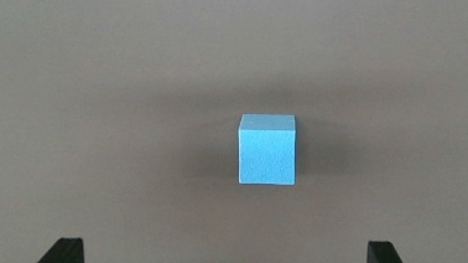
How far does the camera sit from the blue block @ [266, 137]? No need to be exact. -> 51 centimeters
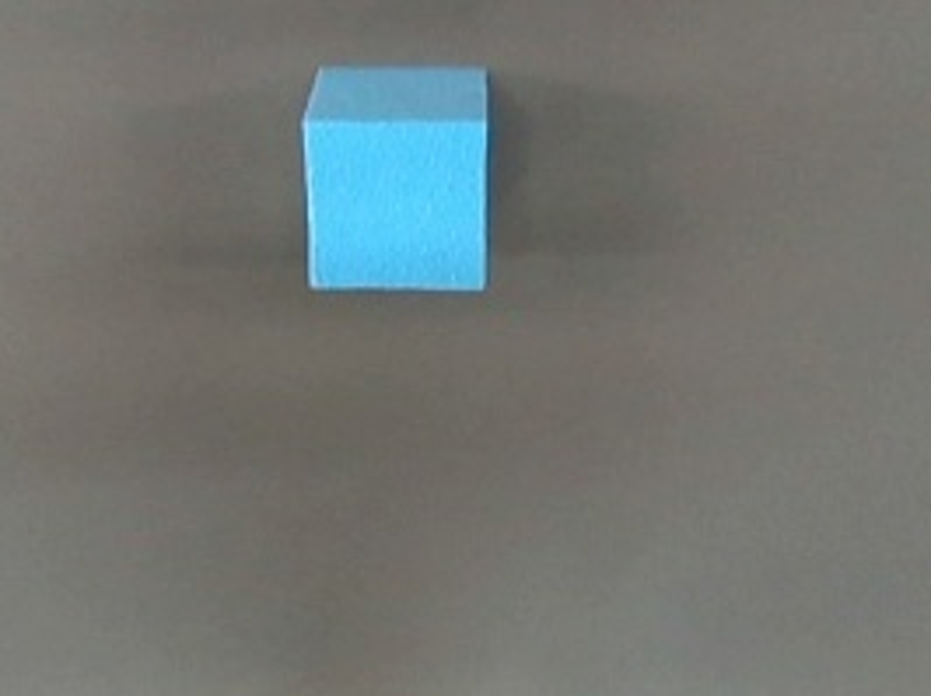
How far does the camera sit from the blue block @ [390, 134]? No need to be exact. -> 44 centimeters
